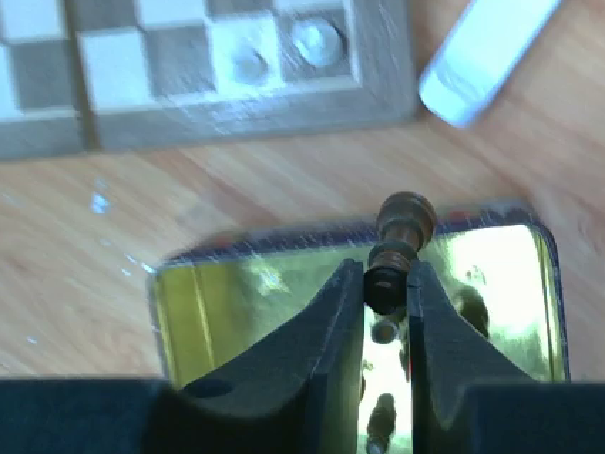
Question: Can you estimate how far pixel (514, 246) is from pixel (353, 377), in cm?
Answer: roughly 19.6 cm

Question: Give me the difference in range between pixel (174, 177) and pixel (353, 377), the first being farther. Measure in cm.
Answer: roughly 20.9 cm

Question: the depth at pixel (514, 246), in cm?
Answer: roughly 28.2 cm

Question: Depth of pixel (84, 135) from the viewer, in cm?
Answer: roughly 29.6 cm

Question: Can you tell how far pixel (393, 427) is from the camera, in cm?
Answer: roughly 31.3 cm

Question: camera to pixel (60, 228) longer than camera to pixel (451, 115)? Answer yes or no.
Answer: yes

Question: need distance pixel (451, 115) to pixel (393, 427)
Measure in cm.
Answer: roughly 16.1 cm

